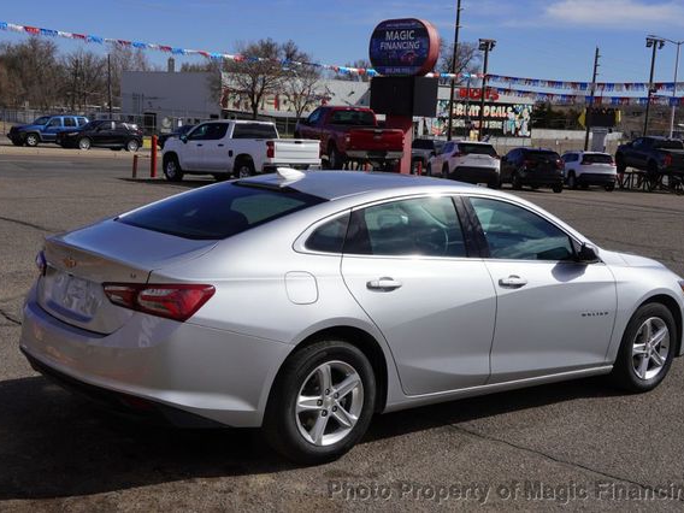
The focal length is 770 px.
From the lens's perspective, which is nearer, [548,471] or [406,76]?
[548,471]

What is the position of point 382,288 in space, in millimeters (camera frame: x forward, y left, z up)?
(4177, -220, -174)

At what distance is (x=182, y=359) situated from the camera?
142 inches

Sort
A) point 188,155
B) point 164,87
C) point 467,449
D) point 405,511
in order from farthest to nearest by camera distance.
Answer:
point 164,87
point 188,155
point 467,449
point 405,511

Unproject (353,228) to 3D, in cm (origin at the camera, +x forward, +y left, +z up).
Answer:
(431, -6, 16)

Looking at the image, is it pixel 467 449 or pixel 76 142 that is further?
pixel 76 142

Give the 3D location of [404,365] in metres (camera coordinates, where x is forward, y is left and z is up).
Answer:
(4.29, -0.35, -0.61)

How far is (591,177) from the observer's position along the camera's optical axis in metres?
31.2

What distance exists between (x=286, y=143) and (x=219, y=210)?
15248mm

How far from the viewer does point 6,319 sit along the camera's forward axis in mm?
6628

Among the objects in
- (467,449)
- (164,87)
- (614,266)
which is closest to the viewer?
(467,449)

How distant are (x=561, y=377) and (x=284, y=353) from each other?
2216mm

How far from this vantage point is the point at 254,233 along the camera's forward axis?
160 inches

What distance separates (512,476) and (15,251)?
761 centimetres

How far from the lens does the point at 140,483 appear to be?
379cm

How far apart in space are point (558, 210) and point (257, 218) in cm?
1678

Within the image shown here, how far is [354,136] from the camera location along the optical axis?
21.7 meters

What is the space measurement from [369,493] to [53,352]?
1.77 metres

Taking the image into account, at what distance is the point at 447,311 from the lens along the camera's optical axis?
4417 mm

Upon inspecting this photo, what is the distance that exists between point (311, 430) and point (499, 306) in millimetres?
1411

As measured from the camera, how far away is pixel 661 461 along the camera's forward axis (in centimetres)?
433

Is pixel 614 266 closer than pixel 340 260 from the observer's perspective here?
No

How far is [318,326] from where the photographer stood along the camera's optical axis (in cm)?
389
